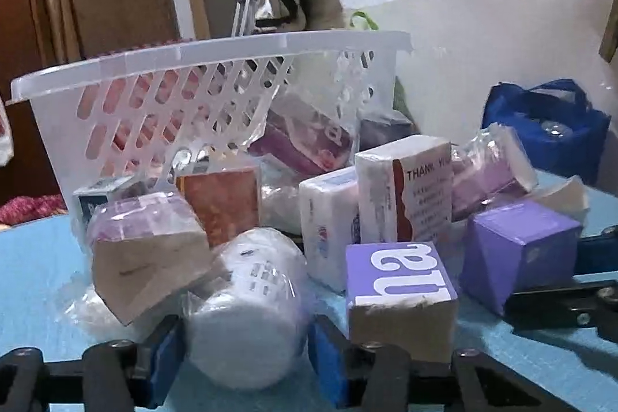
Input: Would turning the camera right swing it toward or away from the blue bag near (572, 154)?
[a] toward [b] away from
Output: a
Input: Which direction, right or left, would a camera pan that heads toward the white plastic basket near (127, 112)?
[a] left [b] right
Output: a
